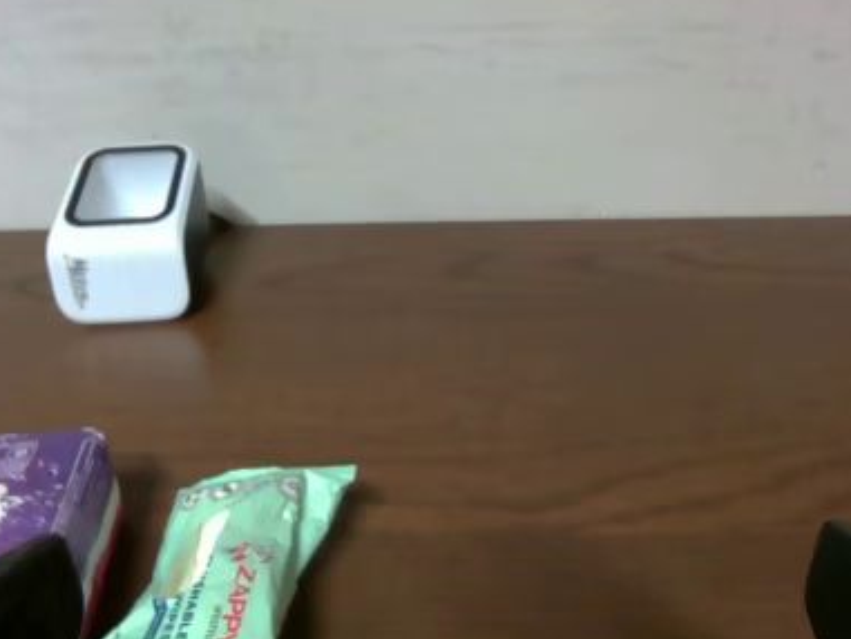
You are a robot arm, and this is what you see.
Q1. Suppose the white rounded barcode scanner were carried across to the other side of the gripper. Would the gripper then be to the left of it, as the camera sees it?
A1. Yes

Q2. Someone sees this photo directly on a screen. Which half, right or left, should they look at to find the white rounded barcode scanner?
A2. Left

